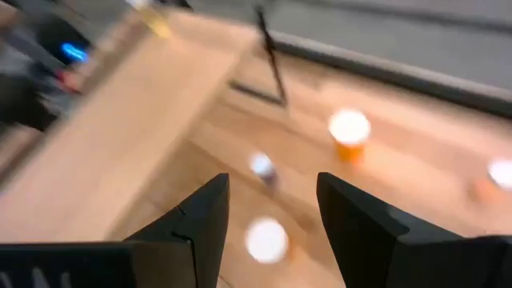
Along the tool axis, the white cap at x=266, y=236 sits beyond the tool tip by 124 mm.
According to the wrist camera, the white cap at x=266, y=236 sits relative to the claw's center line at 133 mm down.
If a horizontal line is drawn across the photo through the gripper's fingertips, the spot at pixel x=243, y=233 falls below it.
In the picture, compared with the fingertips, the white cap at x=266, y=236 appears lower.
